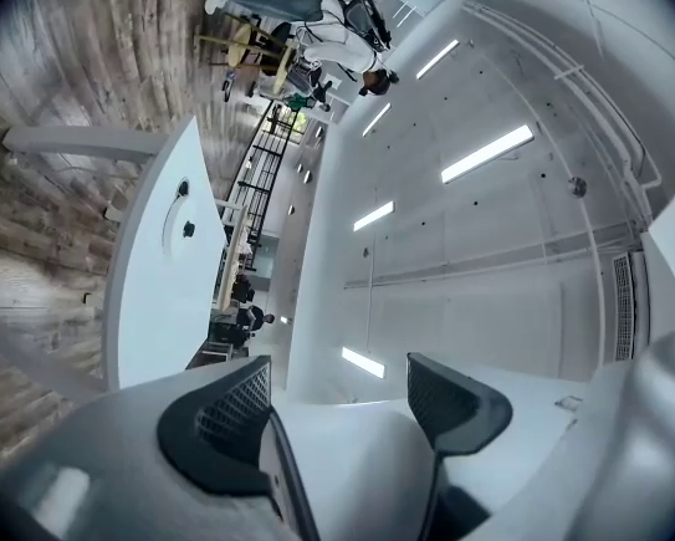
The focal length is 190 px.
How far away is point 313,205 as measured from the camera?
4.707 metres

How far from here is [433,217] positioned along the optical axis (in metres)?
2.916

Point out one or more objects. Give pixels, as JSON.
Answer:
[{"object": "white kettle", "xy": [354, 475]}, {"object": "table", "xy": [143, 314]}]

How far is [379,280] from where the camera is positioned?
11.930 feet

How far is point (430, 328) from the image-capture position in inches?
96.06

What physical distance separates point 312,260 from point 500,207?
3.791m

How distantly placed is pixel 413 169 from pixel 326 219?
7.961 feet

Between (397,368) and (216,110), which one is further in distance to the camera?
(397,368)

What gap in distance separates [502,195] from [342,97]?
512.4 cm

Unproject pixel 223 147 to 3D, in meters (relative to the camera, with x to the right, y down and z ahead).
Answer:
(-1.690, -1.814, 2.225)

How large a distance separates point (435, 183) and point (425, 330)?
8.278ft

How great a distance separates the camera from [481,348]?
1.749 metres

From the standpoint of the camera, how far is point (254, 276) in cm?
622.4

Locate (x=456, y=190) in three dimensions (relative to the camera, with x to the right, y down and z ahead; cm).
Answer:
(189.4, -125.9, 256.0)

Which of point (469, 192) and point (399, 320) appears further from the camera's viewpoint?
point (399, 320)

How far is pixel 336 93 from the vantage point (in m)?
4.182

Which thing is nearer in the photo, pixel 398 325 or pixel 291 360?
pixel 398 325

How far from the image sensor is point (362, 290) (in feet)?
13.517
